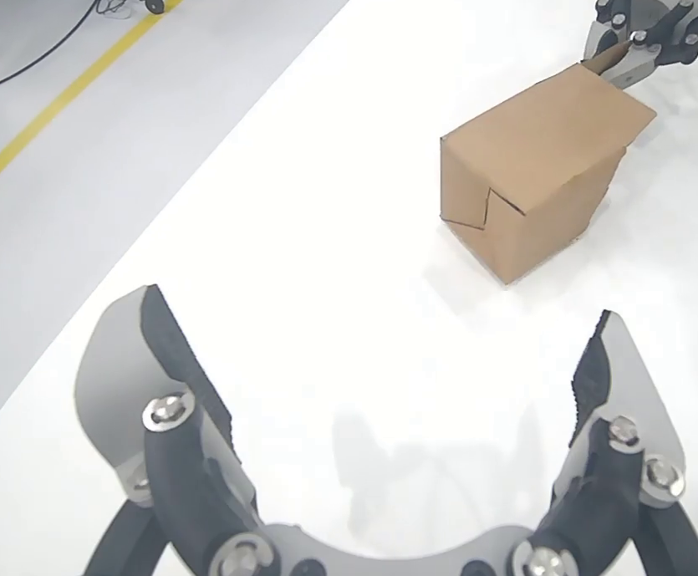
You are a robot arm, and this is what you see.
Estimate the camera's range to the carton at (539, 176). 0.219 metres
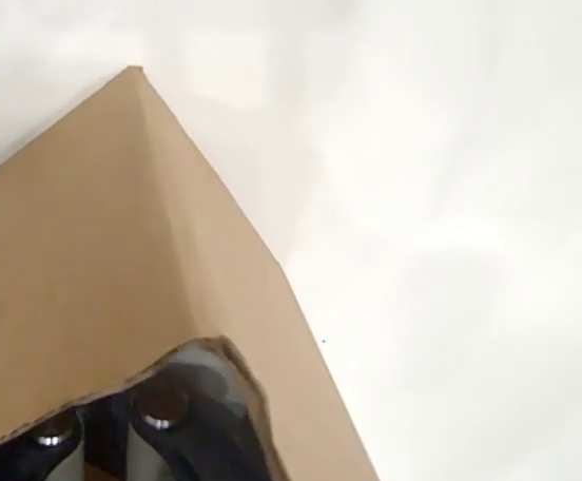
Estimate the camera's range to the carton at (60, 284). 0.074 metres
